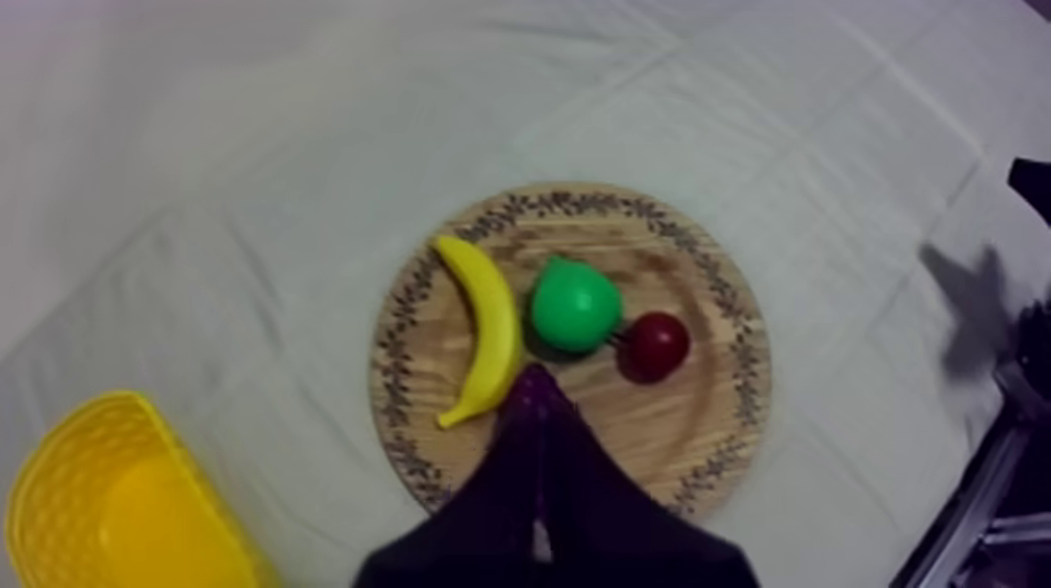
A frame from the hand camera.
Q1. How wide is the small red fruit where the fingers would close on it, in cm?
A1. 4.6

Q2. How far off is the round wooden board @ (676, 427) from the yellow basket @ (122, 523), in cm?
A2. 49.2

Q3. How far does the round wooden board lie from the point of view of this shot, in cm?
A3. 46.5

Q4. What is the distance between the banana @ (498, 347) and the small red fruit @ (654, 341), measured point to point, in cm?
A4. 11.8

